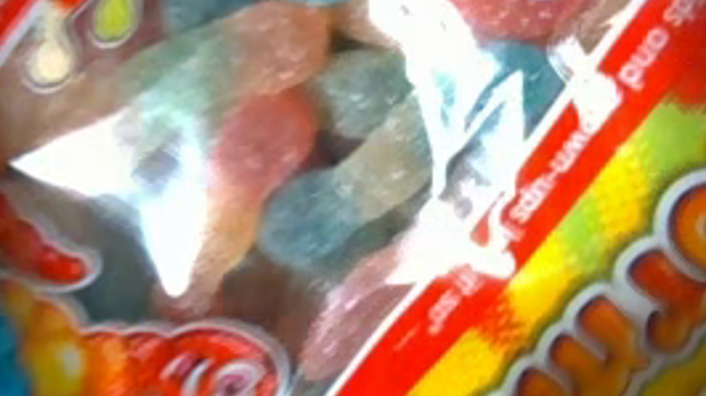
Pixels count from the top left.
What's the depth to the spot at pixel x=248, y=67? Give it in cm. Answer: It's roughly 12.0 centimetres from the lens.
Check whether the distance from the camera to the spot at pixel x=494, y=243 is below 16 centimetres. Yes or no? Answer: Yes
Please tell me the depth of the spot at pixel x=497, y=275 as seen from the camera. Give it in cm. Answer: About 11.3 centimetres from the camera.
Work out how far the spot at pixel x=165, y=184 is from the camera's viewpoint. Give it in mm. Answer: It's roughly 120 millimetres from the lens.
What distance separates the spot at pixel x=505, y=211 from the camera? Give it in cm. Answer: Approximately 11.2 centimetres.
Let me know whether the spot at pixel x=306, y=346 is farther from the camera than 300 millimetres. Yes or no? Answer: No
